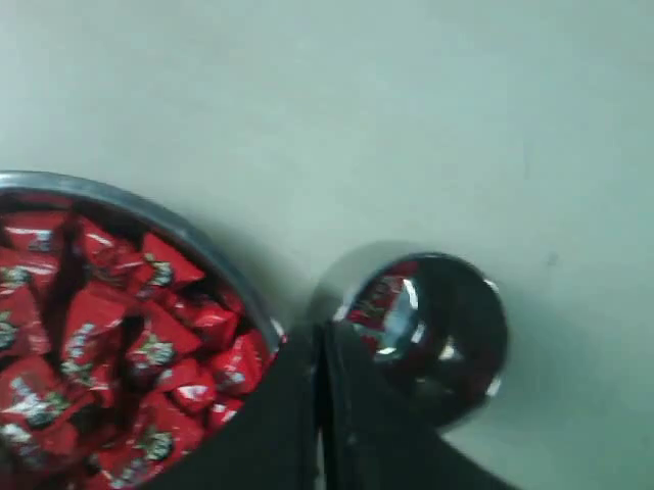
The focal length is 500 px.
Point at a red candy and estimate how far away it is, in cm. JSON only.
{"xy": [24, 337], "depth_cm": 20.2}
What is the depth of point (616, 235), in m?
0.276
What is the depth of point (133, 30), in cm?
24.1
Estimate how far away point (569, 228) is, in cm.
27.2
